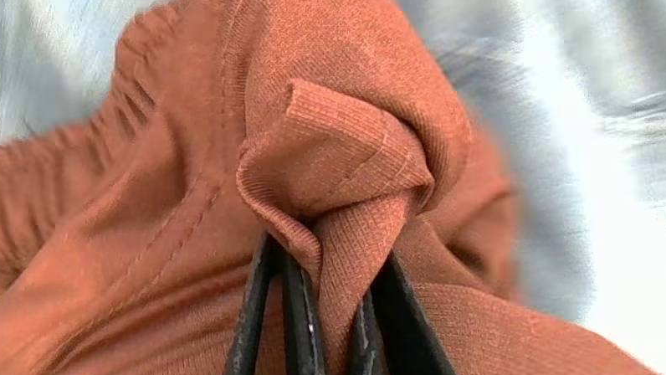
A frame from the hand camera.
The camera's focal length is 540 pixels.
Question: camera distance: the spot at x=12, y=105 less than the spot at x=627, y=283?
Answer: yes

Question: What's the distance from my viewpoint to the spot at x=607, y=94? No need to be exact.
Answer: approximately 23 cm

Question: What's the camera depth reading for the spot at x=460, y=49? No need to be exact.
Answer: approximately 21 cm

